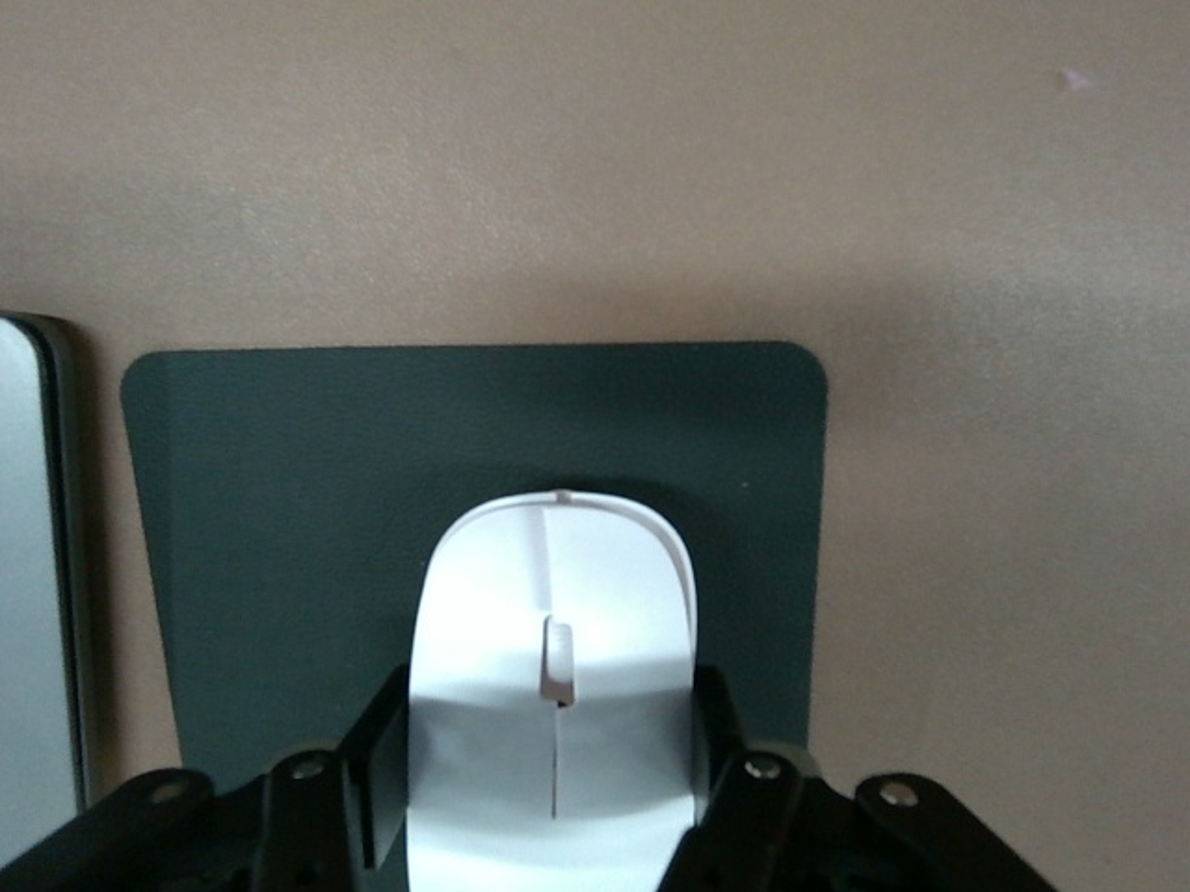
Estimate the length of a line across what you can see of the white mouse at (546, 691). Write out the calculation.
Real span: about 5.5 cm
Endpoints: (409, 690), (689, 693)
Span in pixels = sqrt((689 - 409)^2 + (693 - 690)^2) = 280 px
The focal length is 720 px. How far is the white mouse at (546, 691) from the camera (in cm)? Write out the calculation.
Depth = focal length * real span / span in pixels = 720 * 5.5 / 280 = 14.1 cm
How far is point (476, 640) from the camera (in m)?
0.141
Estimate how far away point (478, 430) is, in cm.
16.5
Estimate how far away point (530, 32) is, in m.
0.148
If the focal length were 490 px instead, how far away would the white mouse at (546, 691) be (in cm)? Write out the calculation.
Depth = focal length * real span / span in pixels = 490 * 5.5 / 280 = 9.6 cm
